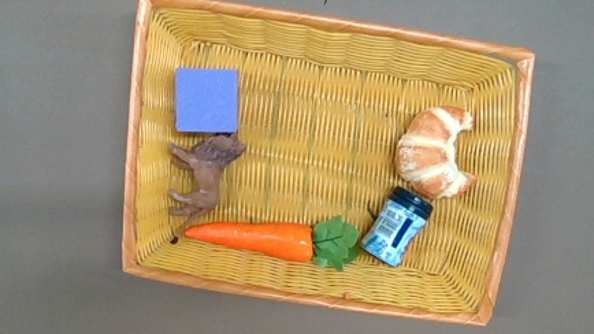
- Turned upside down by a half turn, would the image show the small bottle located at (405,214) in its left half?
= yes
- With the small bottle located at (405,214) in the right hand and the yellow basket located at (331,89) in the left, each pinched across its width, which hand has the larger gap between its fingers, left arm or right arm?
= left arm
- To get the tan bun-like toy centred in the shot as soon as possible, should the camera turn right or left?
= right
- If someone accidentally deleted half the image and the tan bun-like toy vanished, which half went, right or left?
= right
